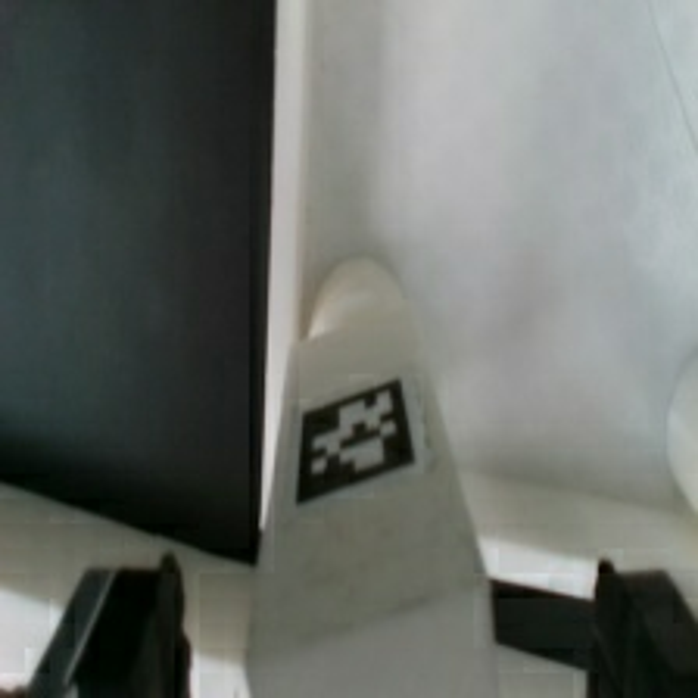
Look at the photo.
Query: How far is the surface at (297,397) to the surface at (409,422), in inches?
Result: about 1.0 inches
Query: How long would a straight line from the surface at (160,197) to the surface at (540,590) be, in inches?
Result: about 5.8 inches
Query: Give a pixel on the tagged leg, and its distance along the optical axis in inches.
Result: (369,468), 3.2 inches
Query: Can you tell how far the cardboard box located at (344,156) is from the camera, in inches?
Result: can't see any cardboard box
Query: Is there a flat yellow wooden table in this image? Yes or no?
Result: no
